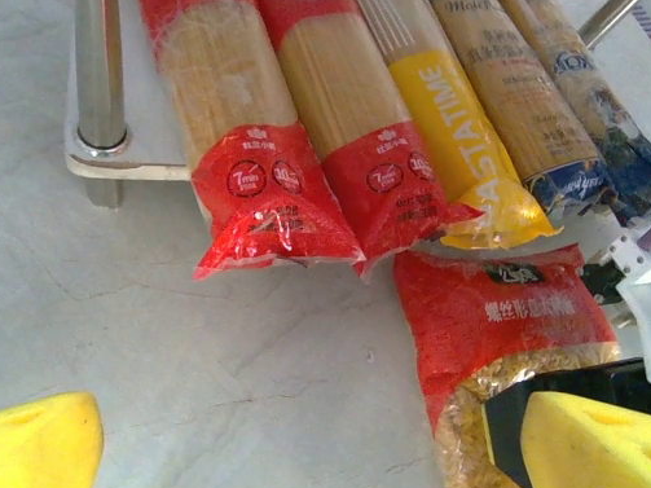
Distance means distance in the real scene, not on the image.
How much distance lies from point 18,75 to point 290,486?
1.105 feet

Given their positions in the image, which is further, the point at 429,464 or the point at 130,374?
the point at 429,464

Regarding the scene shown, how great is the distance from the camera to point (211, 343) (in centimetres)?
31.7

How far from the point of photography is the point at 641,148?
400mm

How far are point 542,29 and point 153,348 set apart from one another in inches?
16.47

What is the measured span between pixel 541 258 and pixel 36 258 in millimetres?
360

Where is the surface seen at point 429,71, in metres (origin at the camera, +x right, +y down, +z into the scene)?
(0.073, -0.122, 0.357)

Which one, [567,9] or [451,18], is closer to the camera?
[451,18]

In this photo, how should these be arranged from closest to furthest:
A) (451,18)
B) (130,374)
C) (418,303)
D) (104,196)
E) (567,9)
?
(130,374), (104,196), (418,303), (451,18), (567,9)

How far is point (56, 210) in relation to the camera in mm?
321

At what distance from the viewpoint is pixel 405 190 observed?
0.279 metres

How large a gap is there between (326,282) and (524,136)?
17.9 cm

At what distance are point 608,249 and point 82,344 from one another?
1.005 feet

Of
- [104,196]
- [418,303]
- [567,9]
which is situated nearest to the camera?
[104,196]

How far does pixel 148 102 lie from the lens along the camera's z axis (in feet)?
0.987

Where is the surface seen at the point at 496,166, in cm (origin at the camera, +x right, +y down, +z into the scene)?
(10.7, -4.9, 32.0)

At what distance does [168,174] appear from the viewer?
11.69 inches

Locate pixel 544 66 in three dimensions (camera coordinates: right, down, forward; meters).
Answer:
(0.190, -0.154, 0.442)

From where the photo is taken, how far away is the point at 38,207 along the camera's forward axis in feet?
1.042

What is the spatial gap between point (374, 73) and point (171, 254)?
0.179m

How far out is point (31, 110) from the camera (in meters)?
0.347

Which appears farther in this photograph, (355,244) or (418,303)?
(418,303)

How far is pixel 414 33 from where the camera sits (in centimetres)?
37.7
